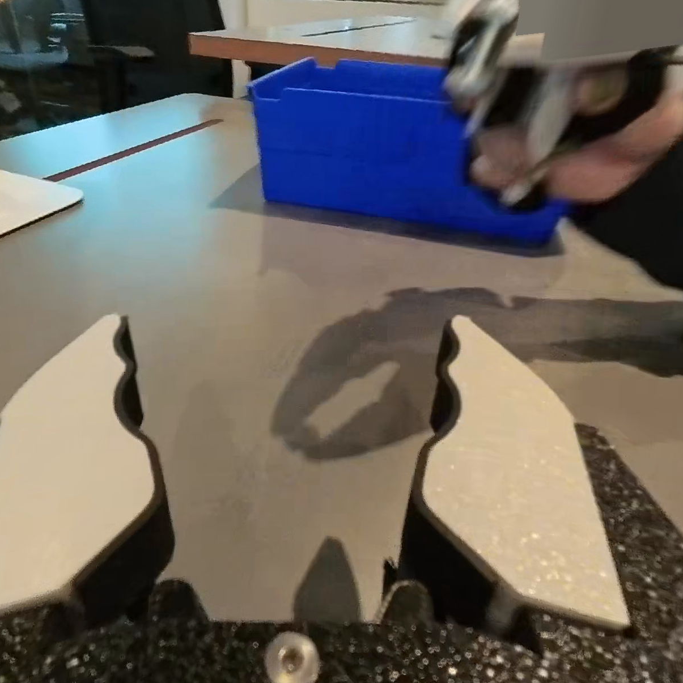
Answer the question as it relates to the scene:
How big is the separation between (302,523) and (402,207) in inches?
12.76

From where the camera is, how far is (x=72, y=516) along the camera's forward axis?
0.06 metres

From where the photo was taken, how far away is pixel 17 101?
2774 mm

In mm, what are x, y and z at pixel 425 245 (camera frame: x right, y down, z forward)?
(69, -82, 404)

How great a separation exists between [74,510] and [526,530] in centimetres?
6.8

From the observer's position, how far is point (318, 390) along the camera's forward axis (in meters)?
0.25

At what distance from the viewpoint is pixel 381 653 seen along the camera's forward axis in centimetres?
5.1

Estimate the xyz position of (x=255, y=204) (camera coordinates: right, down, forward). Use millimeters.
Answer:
(-87, -136, 447)

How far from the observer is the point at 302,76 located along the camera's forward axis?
0.52m

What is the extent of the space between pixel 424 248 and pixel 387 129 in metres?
0.10

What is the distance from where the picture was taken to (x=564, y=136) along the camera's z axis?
205 millimetres

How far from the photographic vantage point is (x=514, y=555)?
68 millimetres

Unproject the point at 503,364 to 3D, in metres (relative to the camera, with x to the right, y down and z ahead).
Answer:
(0.036, 0.005, 0.108)

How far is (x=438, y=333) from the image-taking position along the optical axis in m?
0.30

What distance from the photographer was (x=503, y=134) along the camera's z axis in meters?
0.23
